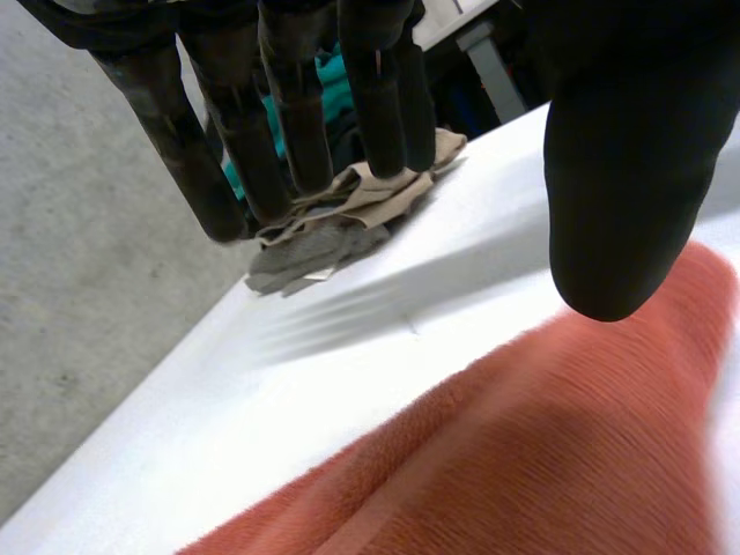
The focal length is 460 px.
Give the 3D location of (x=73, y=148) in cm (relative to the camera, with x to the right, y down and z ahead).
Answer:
(-45.0, -20.1, 68.0)

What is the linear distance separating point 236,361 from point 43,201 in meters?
0.400

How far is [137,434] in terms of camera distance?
1.583 feet

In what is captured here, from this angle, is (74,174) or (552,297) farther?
(74,174)

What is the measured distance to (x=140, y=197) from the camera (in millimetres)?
743

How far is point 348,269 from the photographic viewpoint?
50.5cm

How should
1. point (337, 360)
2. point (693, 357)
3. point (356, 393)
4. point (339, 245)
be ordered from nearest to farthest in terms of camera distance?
point (693, 357), point (356, 393), point (337, 360), point (339, 245)

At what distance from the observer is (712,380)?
0.171 metres

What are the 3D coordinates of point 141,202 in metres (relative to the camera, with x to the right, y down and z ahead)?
(-0.377, -0.129, 0.742)

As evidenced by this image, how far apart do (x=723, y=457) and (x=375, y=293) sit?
0.290 metres

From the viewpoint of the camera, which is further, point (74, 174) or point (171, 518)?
point (74, 174)

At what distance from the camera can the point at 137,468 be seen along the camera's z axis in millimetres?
404

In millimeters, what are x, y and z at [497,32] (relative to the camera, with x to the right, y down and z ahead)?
(414, -813, 1471)

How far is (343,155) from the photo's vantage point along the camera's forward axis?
486 millimetres

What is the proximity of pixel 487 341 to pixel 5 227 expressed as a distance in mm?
642

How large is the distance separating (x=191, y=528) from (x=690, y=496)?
266 mm

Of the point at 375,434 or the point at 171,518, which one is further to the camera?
the point at 171,518

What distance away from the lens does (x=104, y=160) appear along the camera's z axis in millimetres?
711

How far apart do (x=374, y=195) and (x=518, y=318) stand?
0.806ft

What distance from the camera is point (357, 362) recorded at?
0.329 m

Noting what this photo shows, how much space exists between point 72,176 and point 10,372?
29.3 cm

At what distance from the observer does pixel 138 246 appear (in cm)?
71.7

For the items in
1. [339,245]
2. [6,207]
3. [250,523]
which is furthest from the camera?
[6,207]
